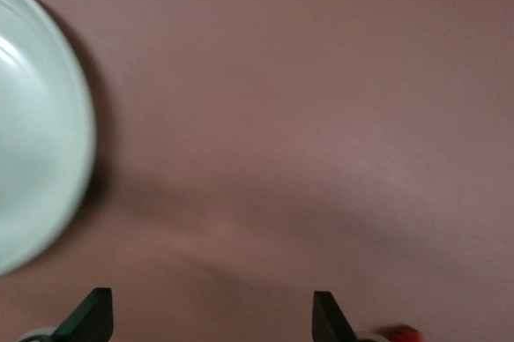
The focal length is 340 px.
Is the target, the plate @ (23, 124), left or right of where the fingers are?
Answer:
Aligning the TCP with the plate @ (23, 124) requires a shift to the left.
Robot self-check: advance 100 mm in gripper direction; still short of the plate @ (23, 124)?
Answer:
nope
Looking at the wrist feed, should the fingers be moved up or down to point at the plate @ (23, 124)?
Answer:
In the gripper's camera frame, the direction toward the plate @ (23, 124) is up.
